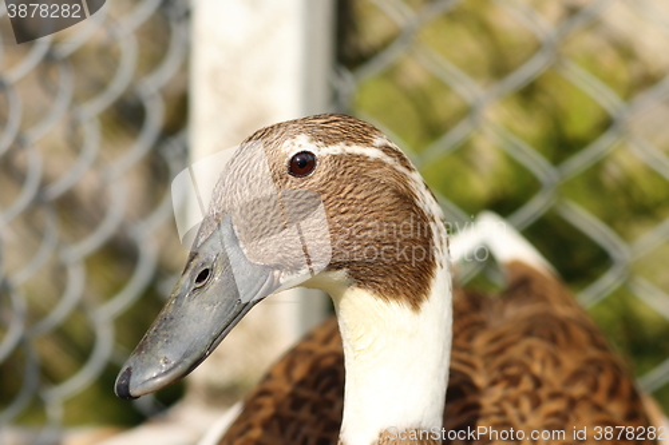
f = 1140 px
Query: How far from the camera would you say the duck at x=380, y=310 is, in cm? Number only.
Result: 38.0
